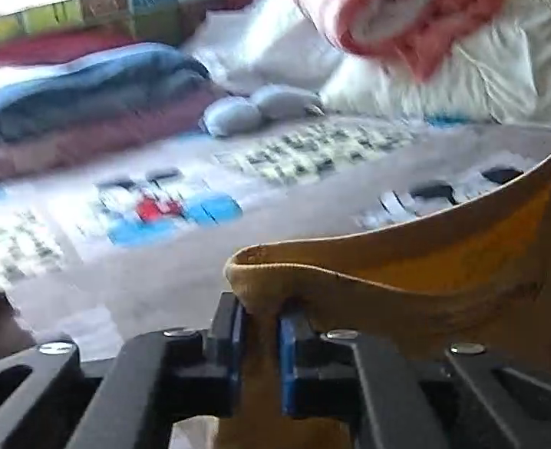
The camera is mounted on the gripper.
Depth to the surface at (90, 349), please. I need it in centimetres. 48.3
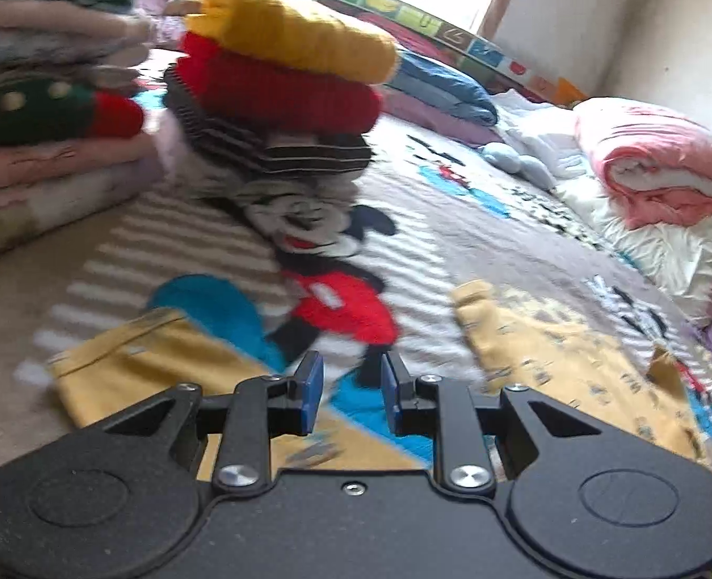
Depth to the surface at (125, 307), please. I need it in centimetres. 19.6
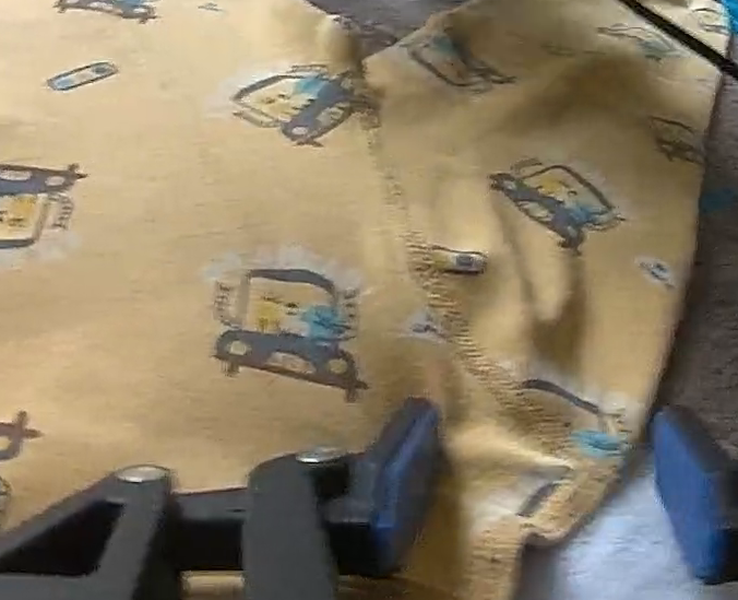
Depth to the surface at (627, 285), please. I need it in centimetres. 18.4
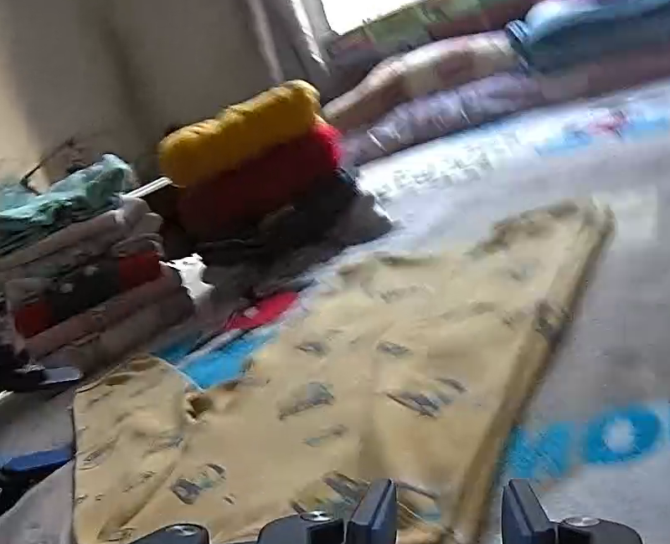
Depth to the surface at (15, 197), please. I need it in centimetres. 182.0
